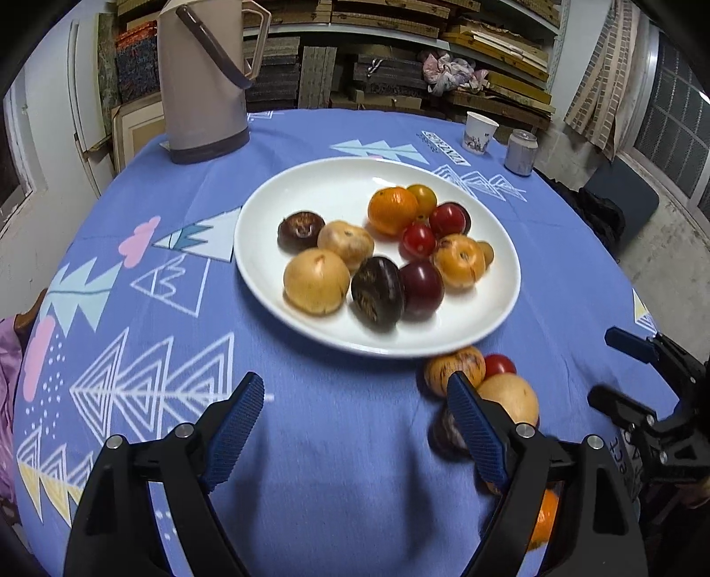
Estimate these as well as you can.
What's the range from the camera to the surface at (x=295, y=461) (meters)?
Around 0.140 m

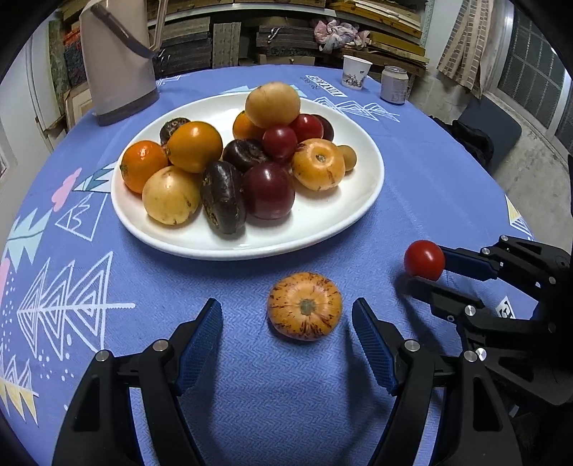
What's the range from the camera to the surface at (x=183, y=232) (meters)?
Around 0.149 m

